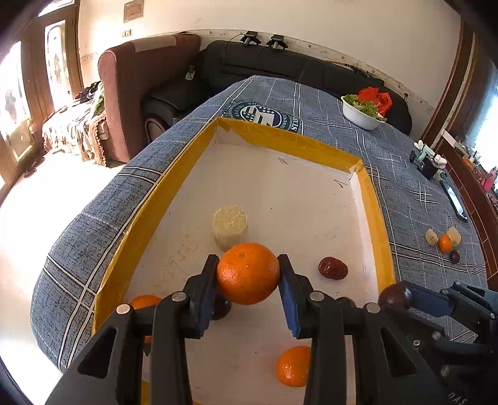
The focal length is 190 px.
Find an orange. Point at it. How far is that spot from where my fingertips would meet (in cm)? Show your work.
Where the fingertips would meet: at (247, 259), depth ~ 13.1 cm
Orange: at (248, 272), depth ~ 9.4 cm
Forward = object depth - fingertip depth = 9.4 - 13.1 = -3.7 cm
Right of the fingertips ~ 0.0 cm
Down from the fingertips ~ -0.3 cm
Straight-line distance = sqrt(forward**2 + right**2 + down**2) = sqrt((-3.7)**2 + 0.0**2 + (-0.3)**2) = 3.7 cm
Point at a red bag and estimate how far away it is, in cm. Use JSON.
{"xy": [382, 100], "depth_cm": 76.3}
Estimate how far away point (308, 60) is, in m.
1.081
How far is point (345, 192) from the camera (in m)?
0.252
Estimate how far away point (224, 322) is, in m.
0.132
